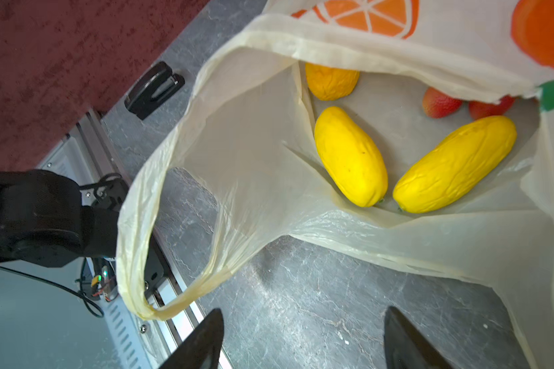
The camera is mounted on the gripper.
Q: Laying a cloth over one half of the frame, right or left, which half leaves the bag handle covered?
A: Left
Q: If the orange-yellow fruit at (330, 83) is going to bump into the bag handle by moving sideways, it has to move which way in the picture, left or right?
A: Left
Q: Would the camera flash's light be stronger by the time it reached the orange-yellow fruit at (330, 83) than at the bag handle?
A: No
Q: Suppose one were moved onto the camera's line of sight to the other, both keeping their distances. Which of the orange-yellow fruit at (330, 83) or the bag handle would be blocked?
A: The orange-yellow fruit
